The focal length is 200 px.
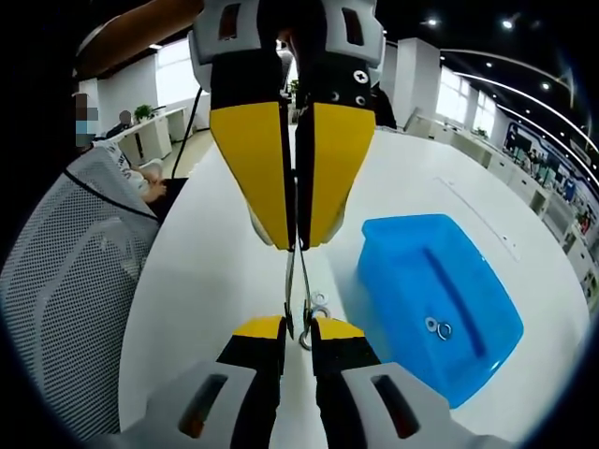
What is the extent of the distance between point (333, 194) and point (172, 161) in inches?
131.13

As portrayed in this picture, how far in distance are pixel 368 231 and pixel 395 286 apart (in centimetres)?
5.3

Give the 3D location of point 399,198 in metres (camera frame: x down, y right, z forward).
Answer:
(-0.051, 0.167, 0.308)

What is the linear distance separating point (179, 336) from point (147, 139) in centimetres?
363.2

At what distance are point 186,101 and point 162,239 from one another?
15.484ft

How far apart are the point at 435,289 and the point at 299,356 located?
6.03 inches

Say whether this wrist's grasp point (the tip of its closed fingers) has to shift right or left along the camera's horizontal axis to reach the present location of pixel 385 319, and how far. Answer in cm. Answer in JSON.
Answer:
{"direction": "right", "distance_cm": 6.4}

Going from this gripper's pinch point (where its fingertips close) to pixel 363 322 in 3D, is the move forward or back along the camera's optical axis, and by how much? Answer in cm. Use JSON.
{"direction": "forward", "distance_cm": 2.4}

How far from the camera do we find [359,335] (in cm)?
8.0

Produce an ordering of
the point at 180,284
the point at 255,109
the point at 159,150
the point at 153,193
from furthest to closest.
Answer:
the point at 159,150
the point at 153,193
the point at 180,284
the point at 255,109

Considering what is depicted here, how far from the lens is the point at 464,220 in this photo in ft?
0.896

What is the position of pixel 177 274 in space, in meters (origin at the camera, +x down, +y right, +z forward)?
(0.049, -0.132, 0.177)

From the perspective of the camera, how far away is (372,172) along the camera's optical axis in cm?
38.0

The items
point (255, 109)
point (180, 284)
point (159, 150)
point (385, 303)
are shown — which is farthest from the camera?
point (159, 150)

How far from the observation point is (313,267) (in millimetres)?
196

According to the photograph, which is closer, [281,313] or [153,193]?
[281,313]

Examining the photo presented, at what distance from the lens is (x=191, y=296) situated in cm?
16.0

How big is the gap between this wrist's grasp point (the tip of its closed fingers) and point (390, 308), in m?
0.064

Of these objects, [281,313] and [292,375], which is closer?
[292,375]

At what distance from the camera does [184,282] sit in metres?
0.170

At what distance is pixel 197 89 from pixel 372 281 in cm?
484.5

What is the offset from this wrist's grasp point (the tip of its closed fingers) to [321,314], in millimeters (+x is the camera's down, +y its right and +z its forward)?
(11, 13, 30)

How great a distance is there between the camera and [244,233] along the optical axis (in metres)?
0.230

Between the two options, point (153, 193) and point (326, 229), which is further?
point (153, 193)

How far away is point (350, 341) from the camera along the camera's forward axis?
0.076m

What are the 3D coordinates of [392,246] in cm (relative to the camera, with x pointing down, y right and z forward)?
(1.9, 9.5, 19.1)

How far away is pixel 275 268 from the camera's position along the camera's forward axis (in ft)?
0.632
